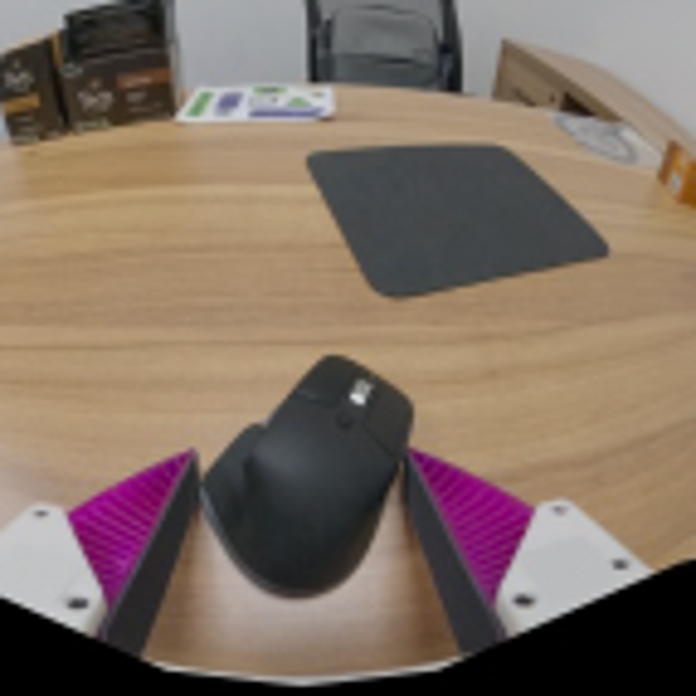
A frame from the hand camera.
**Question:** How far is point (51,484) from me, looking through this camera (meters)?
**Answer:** 0.176 m.

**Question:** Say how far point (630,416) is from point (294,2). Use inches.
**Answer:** 66.8 in.

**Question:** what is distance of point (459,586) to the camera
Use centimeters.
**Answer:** 9.4 cm.

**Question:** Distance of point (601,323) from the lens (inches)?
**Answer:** 11.3 in.

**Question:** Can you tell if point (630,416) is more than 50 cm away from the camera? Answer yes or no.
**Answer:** No.

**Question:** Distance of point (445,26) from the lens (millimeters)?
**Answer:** 884 mm.

